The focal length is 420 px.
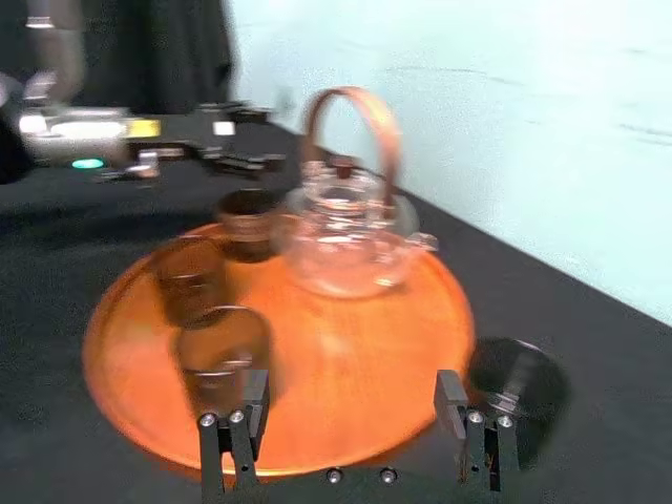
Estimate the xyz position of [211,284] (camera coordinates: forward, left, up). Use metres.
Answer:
(0.351, 0.108, -0.022)

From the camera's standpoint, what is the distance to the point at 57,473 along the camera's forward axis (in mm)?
261

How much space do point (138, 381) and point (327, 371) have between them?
0.146 meters

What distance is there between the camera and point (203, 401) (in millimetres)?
269

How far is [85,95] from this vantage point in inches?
36.38

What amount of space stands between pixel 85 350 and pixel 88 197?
331 millimetres

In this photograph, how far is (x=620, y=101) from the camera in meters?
0.360

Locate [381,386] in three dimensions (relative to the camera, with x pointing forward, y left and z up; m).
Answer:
(0.318, -0.033, -0.099)

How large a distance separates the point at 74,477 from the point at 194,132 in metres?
0.309

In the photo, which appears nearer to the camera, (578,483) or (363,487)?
(363,487)

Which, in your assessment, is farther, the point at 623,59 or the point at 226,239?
the point at 226,239

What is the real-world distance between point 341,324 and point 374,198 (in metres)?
0.118

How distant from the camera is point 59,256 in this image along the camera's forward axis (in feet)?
1.536

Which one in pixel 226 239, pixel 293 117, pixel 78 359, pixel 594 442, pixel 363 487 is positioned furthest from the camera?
pixel 293 117

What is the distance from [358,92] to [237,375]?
0.778 ft

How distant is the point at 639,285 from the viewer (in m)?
0.395

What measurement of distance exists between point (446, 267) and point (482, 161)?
0.485 feet

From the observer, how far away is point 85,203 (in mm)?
582

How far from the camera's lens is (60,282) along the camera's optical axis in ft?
1.401

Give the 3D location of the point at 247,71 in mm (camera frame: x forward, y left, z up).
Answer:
(977, 217, 443)

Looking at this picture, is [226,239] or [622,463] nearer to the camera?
[622,463]

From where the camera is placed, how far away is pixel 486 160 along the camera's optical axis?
19.58 inches

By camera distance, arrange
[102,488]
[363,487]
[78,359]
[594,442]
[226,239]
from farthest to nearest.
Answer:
[226,239]
[78,359]
[594,442]
[102,488]
[363,487]
